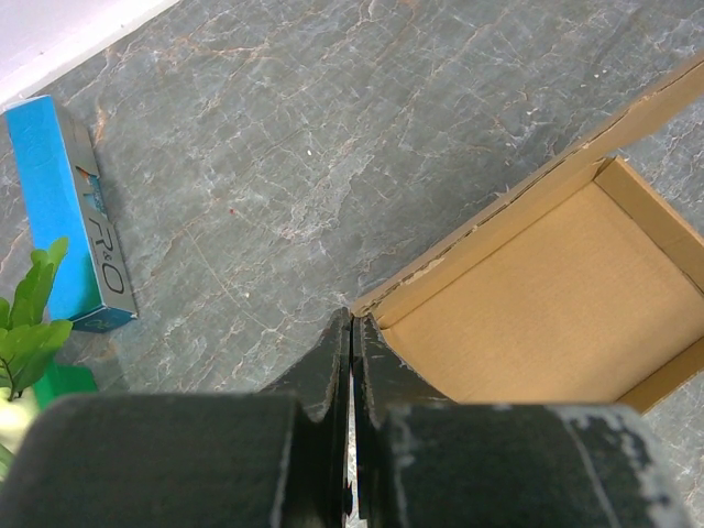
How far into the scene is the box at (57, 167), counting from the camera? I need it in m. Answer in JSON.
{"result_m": 0.326}
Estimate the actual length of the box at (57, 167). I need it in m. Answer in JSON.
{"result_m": 0.194}
